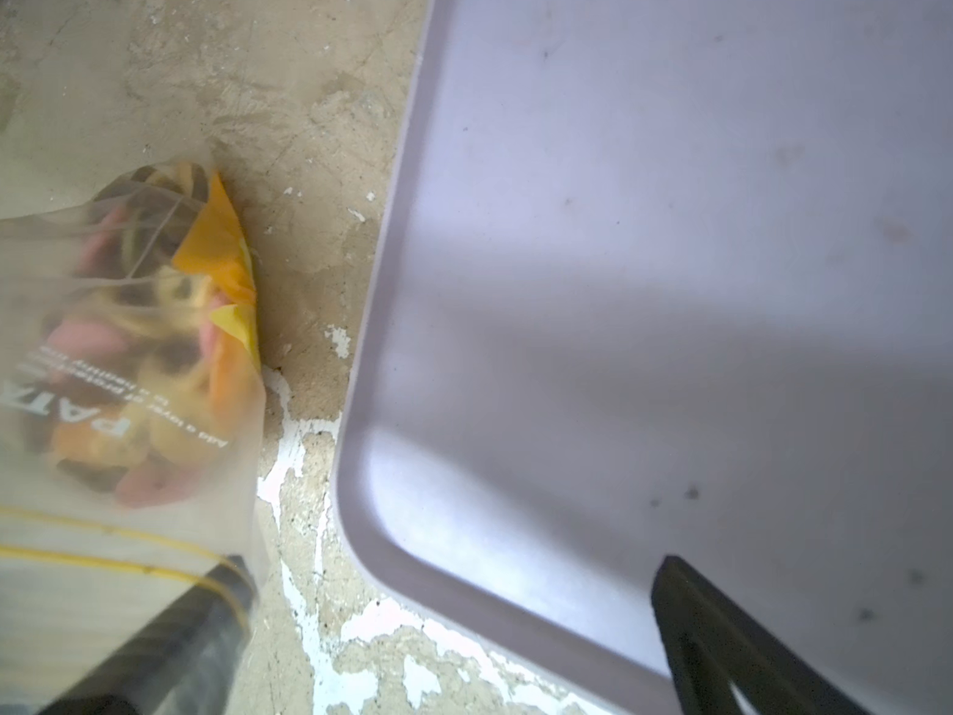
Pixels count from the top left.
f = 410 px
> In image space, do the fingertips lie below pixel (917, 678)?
no
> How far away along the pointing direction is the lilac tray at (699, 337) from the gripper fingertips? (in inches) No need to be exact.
2
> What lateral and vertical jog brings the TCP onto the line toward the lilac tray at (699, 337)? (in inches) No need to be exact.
3 to the right / 1 up
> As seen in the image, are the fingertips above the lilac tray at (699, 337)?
no
